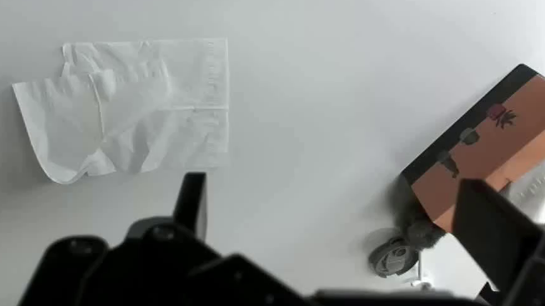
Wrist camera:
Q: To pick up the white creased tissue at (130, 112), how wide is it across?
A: roughly 286 millimeters
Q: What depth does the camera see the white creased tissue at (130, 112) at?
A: roughly 655 millimeters
